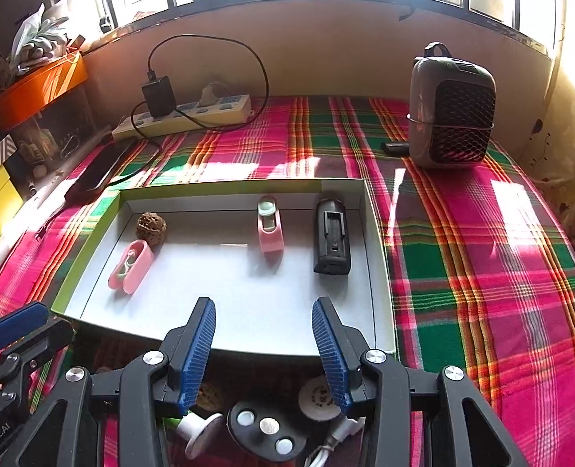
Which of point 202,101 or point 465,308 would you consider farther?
point 202,101

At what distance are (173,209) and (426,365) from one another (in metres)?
0.261

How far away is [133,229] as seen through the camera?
250 millimetres

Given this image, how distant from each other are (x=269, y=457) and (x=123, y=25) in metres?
0.691

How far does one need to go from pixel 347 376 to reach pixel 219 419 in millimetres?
93

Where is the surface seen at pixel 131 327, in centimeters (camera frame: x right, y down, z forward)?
(-11.9, 7.4, 17.7)

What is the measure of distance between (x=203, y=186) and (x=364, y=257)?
153 mm

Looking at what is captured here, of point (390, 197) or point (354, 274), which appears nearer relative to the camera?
point (354, 274)

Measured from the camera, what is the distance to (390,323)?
0.140m

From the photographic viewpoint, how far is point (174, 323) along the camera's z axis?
0.595 feet

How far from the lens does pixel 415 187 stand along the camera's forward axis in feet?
0.899

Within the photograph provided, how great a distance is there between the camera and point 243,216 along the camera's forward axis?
9.87 inches

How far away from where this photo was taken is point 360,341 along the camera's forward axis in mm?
89

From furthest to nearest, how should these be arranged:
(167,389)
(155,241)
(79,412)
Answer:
1. (155,241)
2. (167,389)
3. (79,412)

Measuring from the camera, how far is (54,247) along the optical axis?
245 mm

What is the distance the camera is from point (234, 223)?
24.6 centimetres

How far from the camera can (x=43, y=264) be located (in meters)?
0.227

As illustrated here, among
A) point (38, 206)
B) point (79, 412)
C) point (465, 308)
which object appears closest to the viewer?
point (79, 412)

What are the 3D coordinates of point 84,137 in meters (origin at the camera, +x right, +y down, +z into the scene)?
(-0.455, -0.223, 0.467)

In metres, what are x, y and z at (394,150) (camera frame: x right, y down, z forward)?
(0.137, -0.104, 0.316)

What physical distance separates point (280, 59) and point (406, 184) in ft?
1.105

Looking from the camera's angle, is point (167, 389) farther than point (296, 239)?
No

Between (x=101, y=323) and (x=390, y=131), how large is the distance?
424 mm
